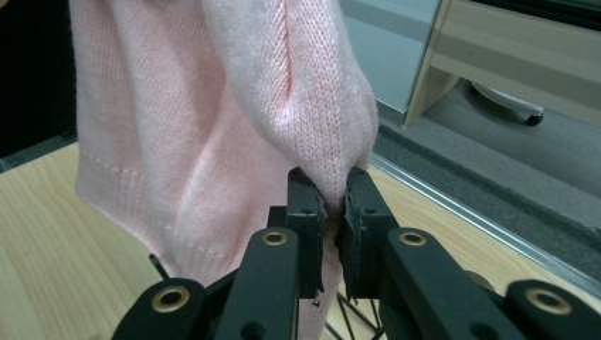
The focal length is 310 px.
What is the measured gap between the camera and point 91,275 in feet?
1.08

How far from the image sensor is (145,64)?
5.57 inches

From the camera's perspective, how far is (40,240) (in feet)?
1.18

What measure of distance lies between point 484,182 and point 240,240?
4.329 feet

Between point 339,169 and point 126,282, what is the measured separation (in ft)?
1.07

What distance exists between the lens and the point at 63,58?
116.0 cm

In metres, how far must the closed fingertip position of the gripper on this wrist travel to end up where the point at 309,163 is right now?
0.02

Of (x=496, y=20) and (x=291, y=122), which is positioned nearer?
(x=291, y=122)

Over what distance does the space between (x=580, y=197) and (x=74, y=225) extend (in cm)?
158.7

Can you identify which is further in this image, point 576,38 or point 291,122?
point 576,38

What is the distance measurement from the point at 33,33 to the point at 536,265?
1505mm

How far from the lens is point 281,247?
6.7 cm

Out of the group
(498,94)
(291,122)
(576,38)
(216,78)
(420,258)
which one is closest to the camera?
(420,258)

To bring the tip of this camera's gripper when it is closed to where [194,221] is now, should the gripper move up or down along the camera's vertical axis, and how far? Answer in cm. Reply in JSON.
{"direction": "down", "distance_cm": 1.9}

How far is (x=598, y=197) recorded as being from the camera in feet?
3.90

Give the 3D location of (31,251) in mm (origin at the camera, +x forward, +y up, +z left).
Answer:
(348, -92, 305)

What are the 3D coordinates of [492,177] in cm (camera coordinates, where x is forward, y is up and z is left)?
(124.9, -2.9, -79.0)

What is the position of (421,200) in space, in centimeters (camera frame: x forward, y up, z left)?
(41.4, -4.0, -16.5)

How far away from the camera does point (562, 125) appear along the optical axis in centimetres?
150.6

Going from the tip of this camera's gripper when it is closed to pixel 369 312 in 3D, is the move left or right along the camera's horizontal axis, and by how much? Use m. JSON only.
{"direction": "right", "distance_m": 0.062}

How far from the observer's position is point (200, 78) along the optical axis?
0.15 metres

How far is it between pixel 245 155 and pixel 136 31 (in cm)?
7.2

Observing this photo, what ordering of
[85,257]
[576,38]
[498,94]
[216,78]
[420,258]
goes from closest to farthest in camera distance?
[420,258], [216,78], [85,257], [576,38], [498,94]

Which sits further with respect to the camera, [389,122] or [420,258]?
[389,122]

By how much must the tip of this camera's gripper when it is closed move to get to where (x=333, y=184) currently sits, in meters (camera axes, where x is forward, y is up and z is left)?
(-0.016, 0.004, -0.002)

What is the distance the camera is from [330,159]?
0.309 feet

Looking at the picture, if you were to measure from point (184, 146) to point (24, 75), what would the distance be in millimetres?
1373
